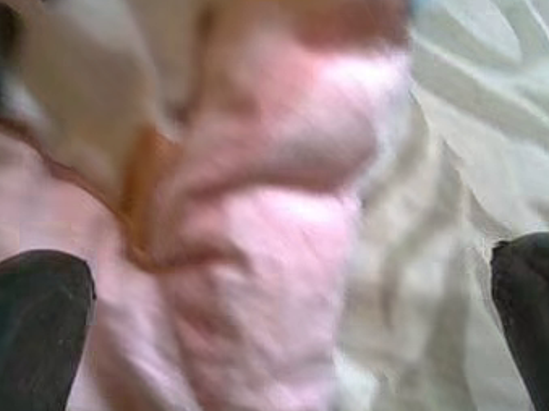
- distance from camera to the surface at (339, 306)? Tell me briefly.
- About 13.0 centimetres from the camera.
- How much deeper does the surface at (546, 118) sit in the image than the surface at (298, 33)? Tell me briefly.
- Approximately 3.6 centimetres.
- Estimate the camera's range to the surface at (480, 101). Tell me briefly.
- Maybe 16.3 centimetres.
- Estimate how far from the lens the surface at (206, 0) is. Tell me briefly.
- Approximately 12.8 centimetres.
- How far does the surface at (465, 209) lie from the point of view of this shot? Tell me briefly.
- 15.7 centimetres or so.
- How far is the surface at (238, 55) from me, looking through this camera? Answer in a sentence.
- It's about 12.8 centimetres away.
